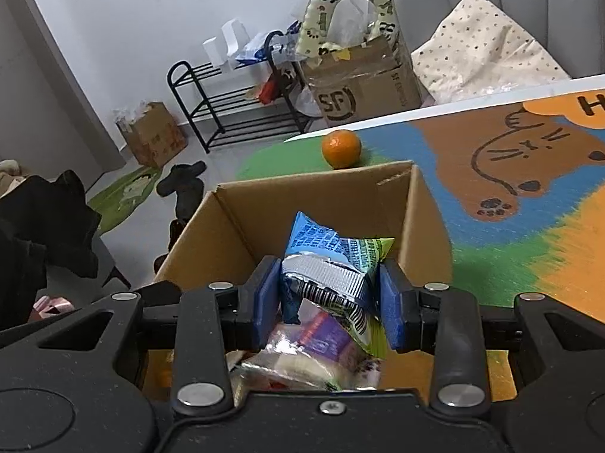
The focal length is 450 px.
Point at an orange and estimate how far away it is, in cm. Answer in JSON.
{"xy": [341, 148], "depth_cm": 46.4}
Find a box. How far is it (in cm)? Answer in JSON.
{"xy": [152, 137], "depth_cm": 241.0}
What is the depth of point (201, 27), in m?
2.14
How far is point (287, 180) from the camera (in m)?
0.30
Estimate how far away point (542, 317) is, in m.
0.08
